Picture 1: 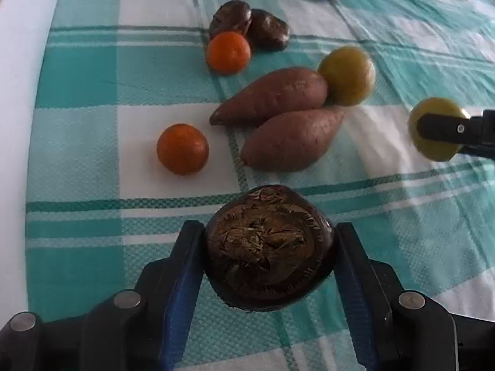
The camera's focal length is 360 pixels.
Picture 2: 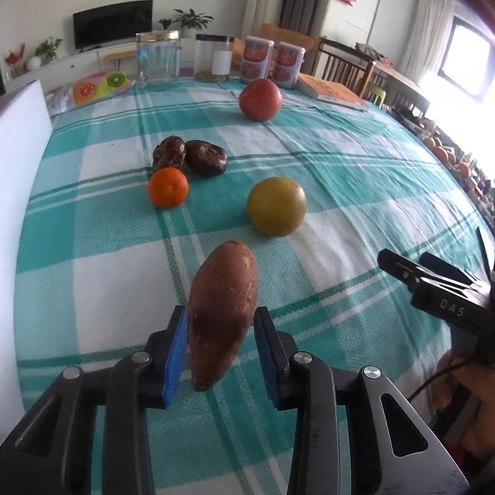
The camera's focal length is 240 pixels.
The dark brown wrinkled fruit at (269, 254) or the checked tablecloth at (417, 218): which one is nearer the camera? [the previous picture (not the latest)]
Of the dark brown wrinkled fruit at (269, 254) and the checked tablecloth at (417, 218), the lower depth value goes to the dark brown wrinkled fruit.

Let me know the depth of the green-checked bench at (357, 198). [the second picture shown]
The distance from the camera to the green-checked bench at (357, 198) comes out to 24.5 cm.

